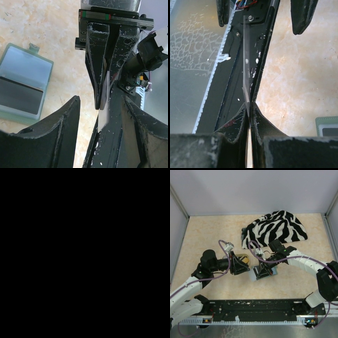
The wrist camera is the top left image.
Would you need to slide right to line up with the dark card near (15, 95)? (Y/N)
N
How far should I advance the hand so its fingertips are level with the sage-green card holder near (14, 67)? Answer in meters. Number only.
0.144
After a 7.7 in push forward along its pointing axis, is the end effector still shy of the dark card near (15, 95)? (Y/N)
N
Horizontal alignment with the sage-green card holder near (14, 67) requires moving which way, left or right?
left
